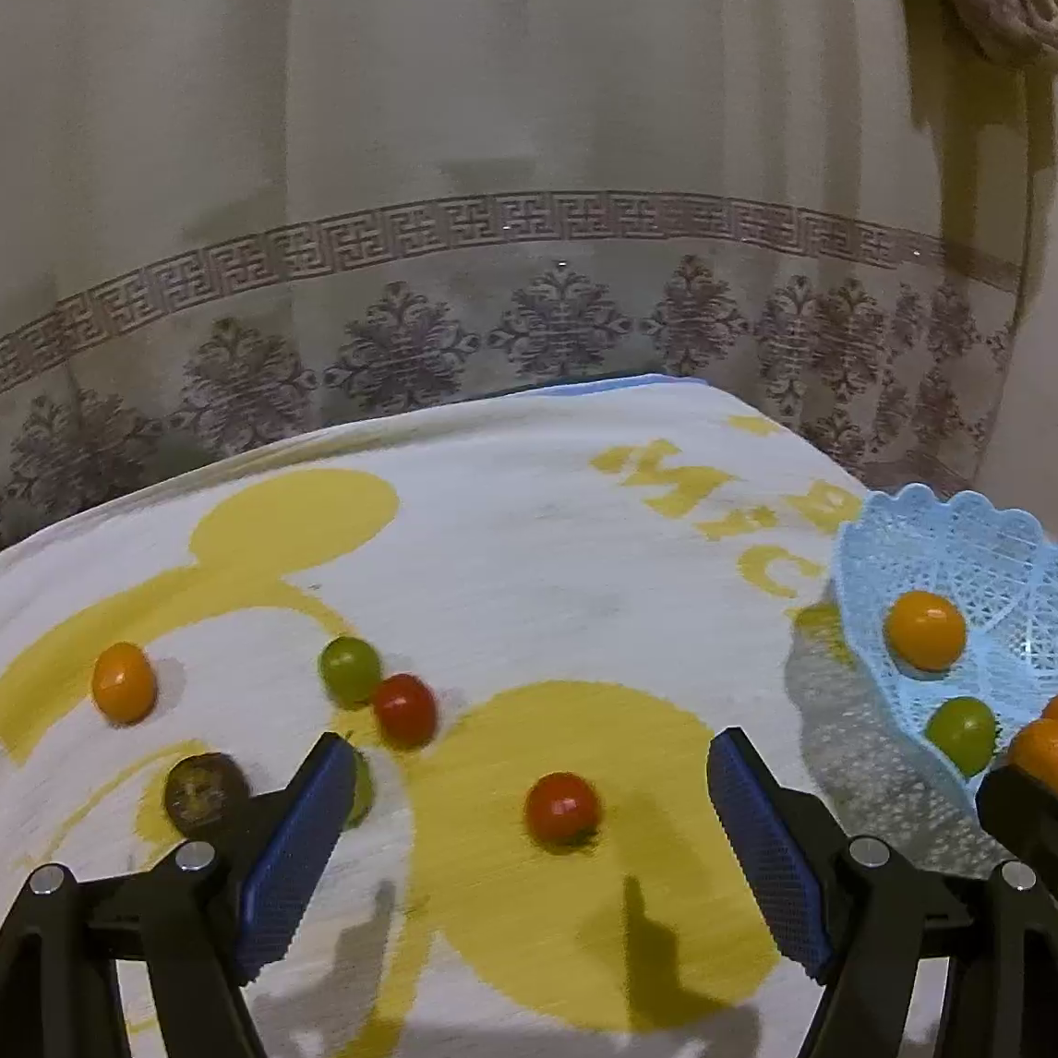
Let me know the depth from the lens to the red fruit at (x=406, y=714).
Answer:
Around 9in
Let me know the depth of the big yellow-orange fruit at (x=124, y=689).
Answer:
Around 9in
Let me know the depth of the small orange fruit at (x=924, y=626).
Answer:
Around 8in
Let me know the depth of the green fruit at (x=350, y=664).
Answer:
Around 9in
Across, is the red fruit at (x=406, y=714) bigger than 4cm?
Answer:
No
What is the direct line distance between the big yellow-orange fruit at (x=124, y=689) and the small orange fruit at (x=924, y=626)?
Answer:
Around 15in
